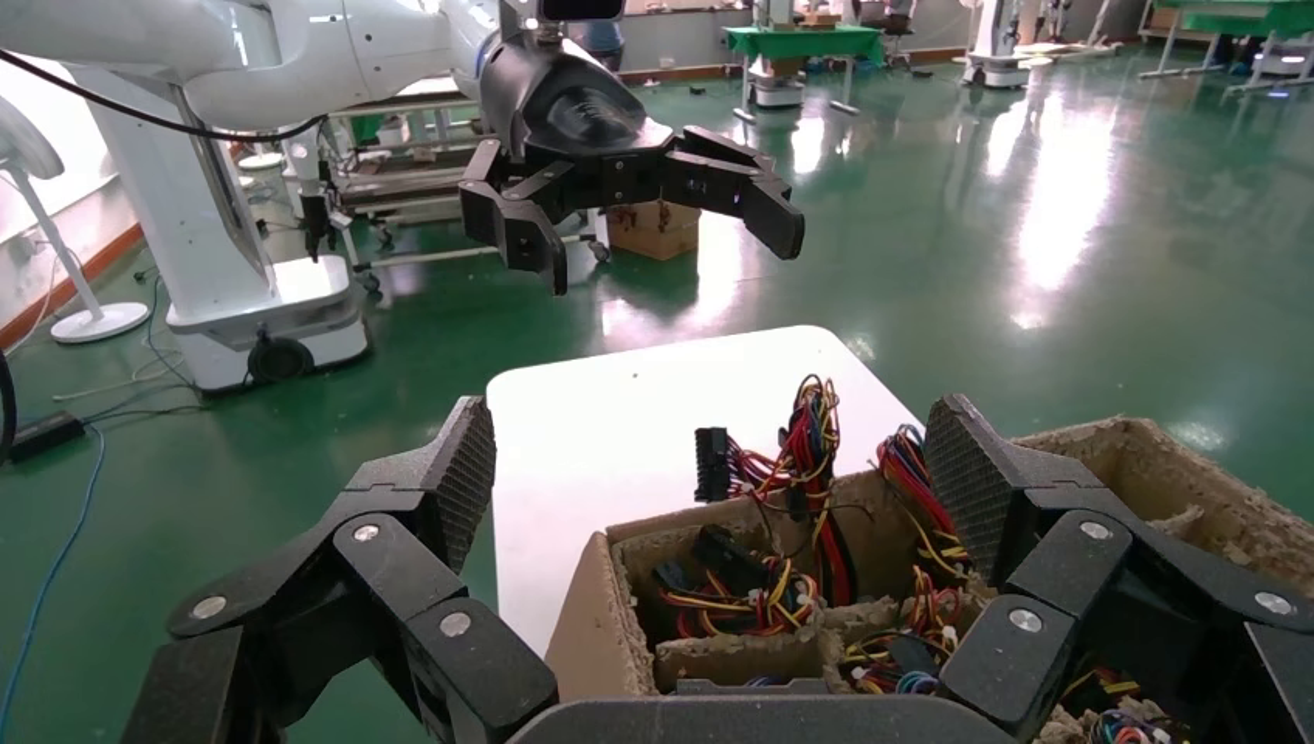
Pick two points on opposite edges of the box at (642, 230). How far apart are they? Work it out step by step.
Real size ≈ 43.2 cm
Edge pixels: (608, 230), (698, 230)
Size in the image = 698 − 608 = 90 px
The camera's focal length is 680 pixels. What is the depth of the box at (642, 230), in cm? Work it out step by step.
Distance = focal length × real size ÷ size in the image = 680 × 43.2 ÷ 90 = 326.4 cm
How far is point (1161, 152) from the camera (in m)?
4.106
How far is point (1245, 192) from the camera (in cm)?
346.6
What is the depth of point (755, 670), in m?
0.371
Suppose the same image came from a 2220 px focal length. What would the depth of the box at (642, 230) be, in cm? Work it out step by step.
Distance = focal length × real size ÷ size in the image = 2220 × 43.2 ÷ 90 = 1065.6 cm
